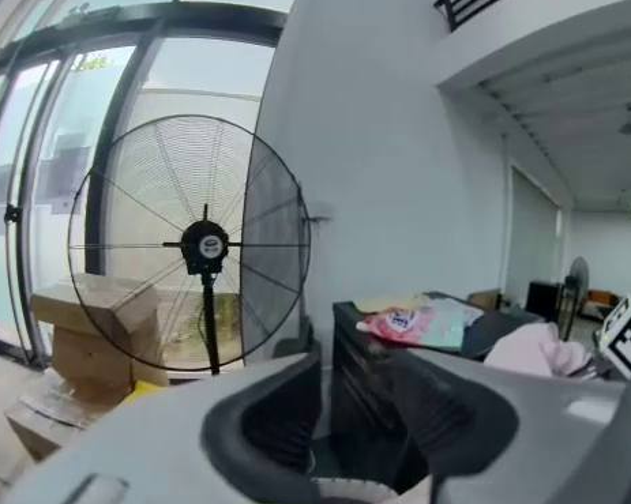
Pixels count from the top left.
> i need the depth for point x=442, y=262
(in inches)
51.7
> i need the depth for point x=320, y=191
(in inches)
40.2
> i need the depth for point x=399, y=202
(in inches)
45.7
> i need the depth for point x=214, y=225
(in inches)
25.2
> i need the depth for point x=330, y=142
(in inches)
39.5
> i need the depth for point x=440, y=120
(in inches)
47.2
